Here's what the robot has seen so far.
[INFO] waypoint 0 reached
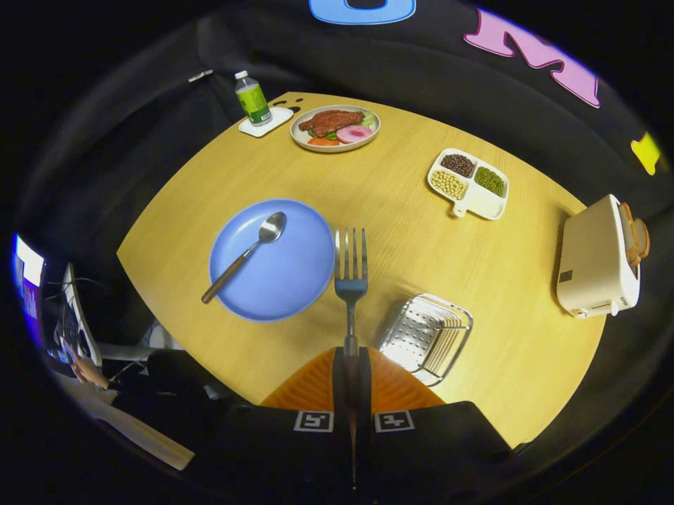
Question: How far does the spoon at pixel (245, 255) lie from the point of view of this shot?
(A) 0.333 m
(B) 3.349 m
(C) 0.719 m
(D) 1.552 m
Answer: A

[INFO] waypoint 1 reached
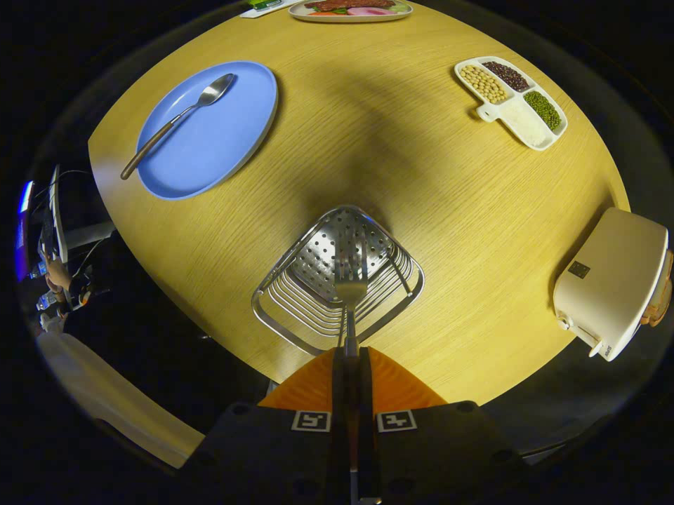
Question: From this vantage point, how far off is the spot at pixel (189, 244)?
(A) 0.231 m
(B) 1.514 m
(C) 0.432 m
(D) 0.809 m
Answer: A

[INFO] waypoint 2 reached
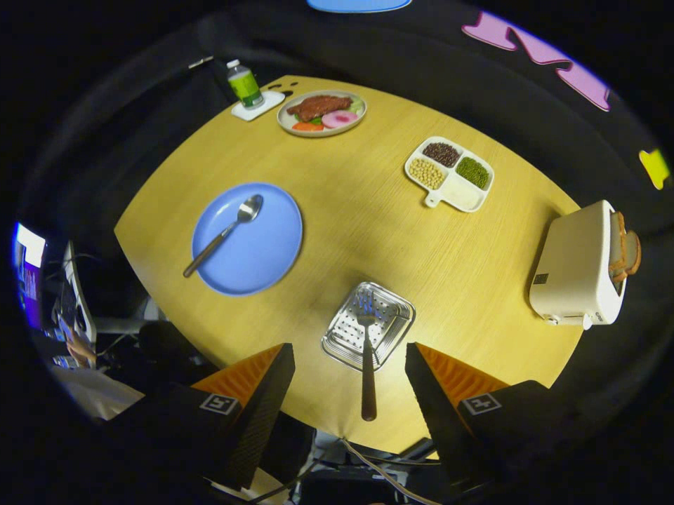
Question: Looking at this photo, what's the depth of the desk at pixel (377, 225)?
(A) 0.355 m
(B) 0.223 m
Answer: A

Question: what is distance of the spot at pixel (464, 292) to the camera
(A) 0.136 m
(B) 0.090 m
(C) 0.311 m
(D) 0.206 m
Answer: C

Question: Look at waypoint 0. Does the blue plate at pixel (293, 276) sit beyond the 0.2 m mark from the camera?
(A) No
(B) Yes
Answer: B

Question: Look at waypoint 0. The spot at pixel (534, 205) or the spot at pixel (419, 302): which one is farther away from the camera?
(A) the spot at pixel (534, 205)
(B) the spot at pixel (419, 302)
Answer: A

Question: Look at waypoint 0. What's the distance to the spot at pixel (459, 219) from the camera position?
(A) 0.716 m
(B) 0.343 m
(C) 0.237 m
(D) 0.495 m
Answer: B

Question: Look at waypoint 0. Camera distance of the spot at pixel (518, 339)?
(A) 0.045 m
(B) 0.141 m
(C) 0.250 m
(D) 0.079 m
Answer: C

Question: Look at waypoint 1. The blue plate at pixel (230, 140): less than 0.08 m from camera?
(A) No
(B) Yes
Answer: A

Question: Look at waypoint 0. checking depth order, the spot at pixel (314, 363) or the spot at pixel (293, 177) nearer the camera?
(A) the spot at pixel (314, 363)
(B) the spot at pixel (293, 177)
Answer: A

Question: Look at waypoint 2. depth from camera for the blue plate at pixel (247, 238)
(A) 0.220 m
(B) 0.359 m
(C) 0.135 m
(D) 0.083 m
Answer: B

